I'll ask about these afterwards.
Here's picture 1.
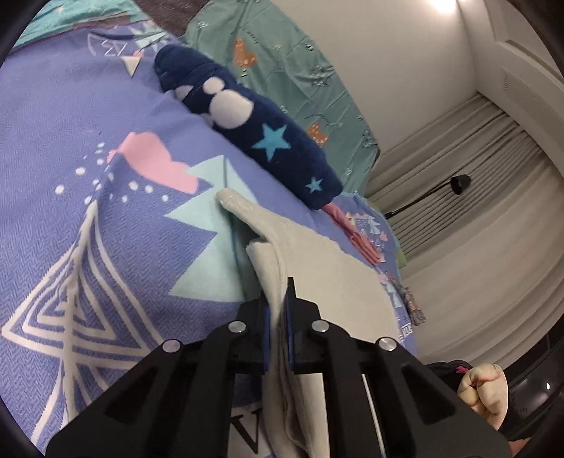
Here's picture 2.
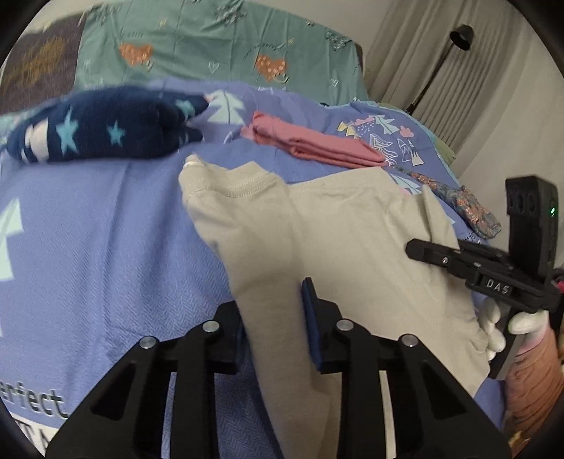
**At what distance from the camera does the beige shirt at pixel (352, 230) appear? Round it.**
0.18 meters

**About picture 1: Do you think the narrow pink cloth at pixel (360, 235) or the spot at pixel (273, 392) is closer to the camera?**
the spot at pixel (273, 392)

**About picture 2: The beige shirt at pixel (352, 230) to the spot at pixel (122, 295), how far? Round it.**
0.18 meters

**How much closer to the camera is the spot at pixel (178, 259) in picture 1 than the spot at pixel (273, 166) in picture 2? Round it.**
0.12 meters

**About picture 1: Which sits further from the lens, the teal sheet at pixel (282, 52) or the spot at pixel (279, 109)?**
the teal sheet at pixel (282, 52)

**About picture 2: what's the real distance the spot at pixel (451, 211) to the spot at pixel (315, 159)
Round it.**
0.30 meters

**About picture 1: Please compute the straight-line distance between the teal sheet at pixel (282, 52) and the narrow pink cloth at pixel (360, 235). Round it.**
0.87 meters

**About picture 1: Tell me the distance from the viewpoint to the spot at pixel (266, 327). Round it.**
0.08 meters

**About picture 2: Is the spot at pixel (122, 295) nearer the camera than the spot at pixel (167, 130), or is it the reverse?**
the spot at pixel (122, 295)

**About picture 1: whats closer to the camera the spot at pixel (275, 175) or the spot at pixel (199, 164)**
the spot at pixel (199, 164)

